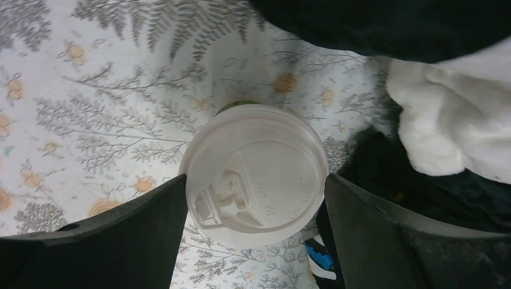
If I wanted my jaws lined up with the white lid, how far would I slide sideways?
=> Left 0.001 m
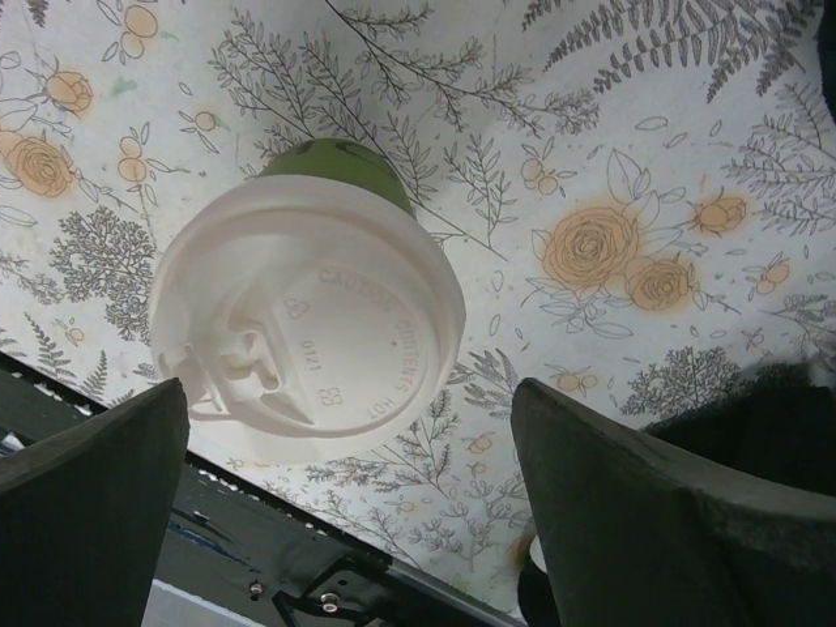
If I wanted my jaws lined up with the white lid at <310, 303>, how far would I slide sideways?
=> Left 0.010 m
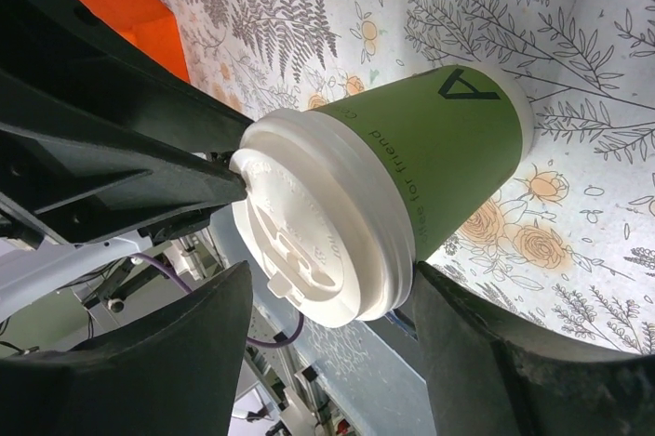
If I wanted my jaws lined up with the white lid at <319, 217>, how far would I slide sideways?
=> Left 0.003 m
